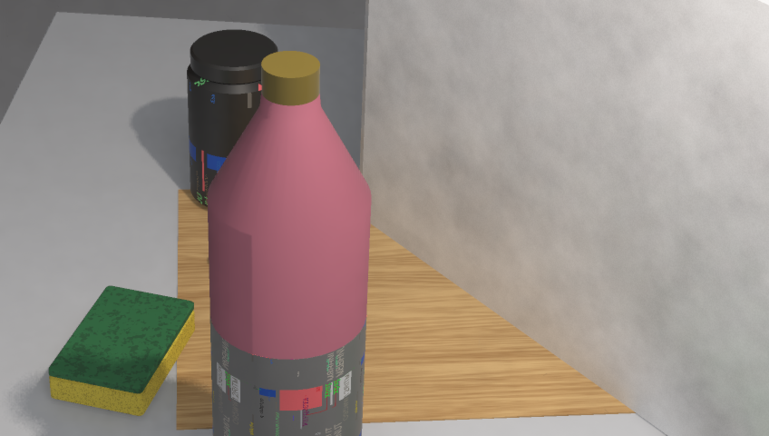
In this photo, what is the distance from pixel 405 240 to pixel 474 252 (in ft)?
0.270

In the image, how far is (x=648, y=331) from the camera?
3.436 ft

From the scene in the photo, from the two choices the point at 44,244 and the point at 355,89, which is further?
the point at 355,89

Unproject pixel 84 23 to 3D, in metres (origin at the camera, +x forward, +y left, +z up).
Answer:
(1.544, 0.287, 0.187)

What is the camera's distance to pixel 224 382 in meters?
0.899

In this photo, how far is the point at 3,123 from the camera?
4.521 feet

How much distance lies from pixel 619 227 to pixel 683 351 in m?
0.088

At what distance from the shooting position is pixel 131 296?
3.705 feet

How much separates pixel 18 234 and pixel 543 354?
41.5cm

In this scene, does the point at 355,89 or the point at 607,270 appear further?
the point at 355,89

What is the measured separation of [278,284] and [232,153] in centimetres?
7.4

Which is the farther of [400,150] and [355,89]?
[355,89]

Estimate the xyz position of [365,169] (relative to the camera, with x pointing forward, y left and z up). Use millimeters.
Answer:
(1247, 14, 38)

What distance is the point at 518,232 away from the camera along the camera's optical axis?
1122 mm

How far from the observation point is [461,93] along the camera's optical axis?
1122mm

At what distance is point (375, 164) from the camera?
1234mm

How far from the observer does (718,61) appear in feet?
3.032
